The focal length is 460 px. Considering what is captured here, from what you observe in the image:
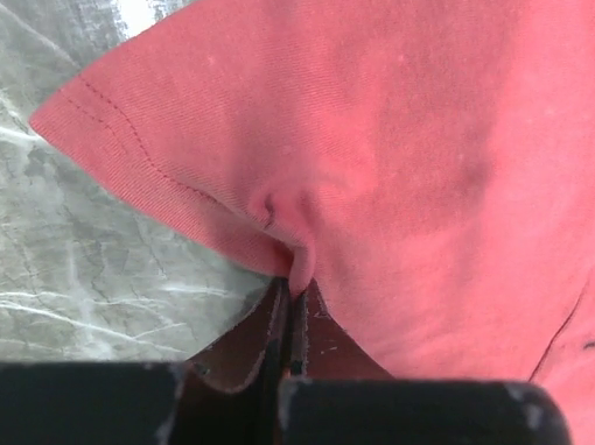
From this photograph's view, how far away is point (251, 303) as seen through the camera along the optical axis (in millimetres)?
155

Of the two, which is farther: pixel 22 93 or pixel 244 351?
pixel 22 93

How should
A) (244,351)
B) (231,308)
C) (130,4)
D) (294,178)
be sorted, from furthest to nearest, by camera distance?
(231,308) > (294,178) > (130,4) > (244,351)

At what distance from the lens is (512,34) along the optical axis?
0.122m

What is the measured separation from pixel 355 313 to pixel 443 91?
0.079m

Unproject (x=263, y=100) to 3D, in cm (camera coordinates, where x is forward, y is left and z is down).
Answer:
(12.4, 0.9, -3.3)

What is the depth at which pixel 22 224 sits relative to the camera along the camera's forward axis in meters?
0.134

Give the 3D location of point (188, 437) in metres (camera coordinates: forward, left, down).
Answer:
(0.038, 0.009, 0.018)

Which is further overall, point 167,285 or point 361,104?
point 167,285

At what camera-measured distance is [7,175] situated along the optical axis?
0.128 metres

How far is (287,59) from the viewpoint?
0.120 metres

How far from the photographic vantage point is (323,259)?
147 mm

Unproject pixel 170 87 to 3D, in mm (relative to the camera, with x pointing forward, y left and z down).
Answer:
(120, 33, -35)

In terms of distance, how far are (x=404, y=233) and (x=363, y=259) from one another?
0.61 inches

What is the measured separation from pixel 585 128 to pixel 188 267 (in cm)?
13.1

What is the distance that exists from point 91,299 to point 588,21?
0.169 metres

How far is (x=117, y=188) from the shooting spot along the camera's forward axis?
0.425 ft

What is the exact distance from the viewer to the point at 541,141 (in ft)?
0.451

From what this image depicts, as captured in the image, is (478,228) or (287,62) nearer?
(287,62)

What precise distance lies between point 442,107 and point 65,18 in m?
0.100

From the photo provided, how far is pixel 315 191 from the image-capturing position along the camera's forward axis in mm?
136

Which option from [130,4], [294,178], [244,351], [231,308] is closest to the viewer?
[244,351]

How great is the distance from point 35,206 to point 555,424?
139 mm
